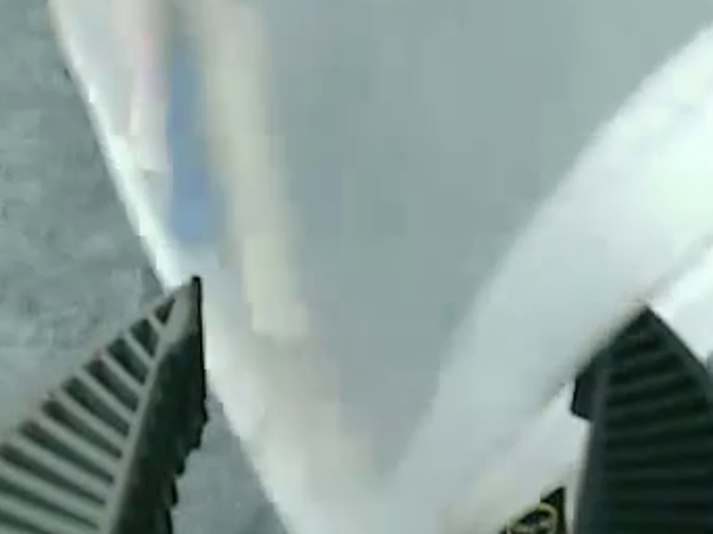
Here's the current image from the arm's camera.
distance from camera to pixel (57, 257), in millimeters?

287

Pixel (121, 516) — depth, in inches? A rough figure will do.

4

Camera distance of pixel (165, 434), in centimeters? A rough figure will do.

11

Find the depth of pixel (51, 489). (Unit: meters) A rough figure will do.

0.09

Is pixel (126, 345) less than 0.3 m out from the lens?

yes

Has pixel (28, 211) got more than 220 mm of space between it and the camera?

yes

